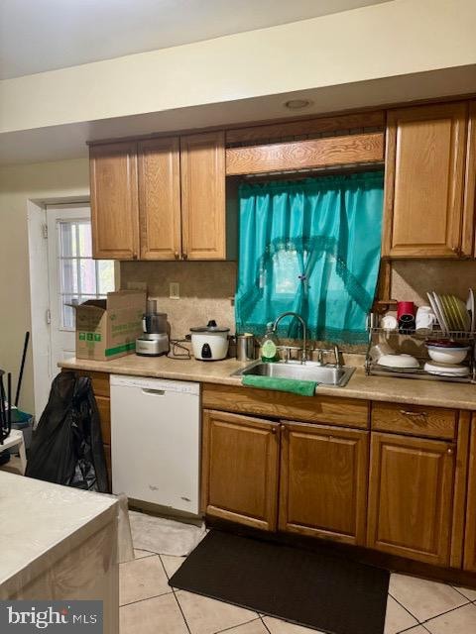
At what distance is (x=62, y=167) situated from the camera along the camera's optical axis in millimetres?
3371

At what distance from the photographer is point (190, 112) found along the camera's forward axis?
230 cm

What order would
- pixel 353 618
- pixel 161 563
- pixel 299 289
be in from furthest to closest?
pixel 299 289, pixel 161 563, pixel 353 618

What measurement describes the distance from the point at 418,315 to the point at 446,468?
2.56 ft

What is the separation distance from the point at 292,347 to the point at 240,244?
722 millimetres

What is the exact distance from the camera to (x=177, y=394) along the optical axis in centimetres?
238

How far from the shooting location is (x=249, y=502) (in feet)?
7.52

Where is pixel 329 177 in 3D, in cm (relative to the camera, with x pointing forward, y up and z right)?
(250, 80, 52)

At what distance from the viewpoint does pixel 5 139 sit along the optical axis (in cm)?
282

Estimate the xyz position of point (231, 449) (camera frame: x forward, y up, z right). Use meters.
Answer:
(2.31, -0.70, -0.03)

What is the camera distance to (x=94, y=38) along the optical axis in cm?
214

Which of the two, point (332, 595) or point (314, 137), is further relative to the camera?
point (314, 137)

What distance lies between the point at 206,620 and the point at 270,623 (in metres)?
0.26

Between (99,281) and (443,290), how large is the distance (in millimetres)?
2485

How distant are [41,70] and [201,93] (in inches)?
40.7

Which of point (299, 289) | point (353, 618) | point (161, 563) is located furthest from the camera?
point (299, 289)

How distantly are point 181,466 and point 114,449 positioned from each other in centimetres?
45

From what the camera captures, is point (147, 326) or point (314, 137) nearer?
point (314, 137)

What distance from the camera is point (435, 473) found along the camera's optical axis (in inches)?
76.7

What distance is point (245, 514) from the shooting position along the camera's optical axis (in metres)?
2.31

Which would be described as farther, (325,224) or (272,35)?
(325,224)

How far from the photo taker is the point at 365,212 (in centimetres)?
244

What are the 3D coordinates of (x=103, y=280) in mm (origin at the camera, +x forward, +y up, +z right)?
(3459, 287, -1065)
